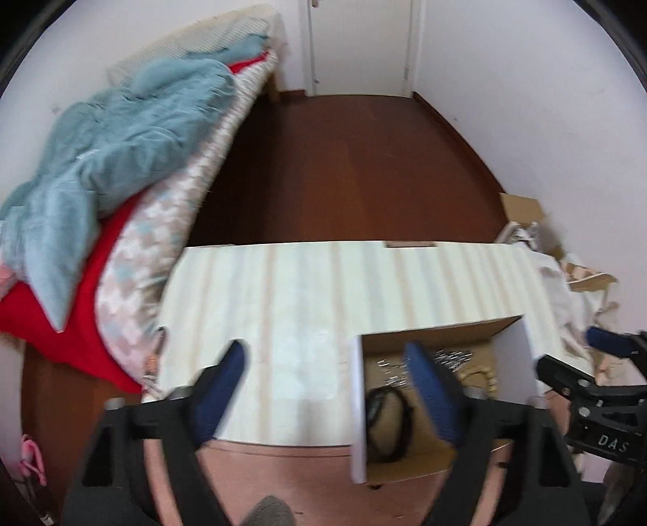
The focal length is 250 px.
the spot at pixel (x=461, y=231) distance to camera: 91.9 cm
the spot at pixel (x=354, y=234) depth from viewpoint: 90.8 cm
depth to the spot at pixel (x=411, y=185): 105.9 cm
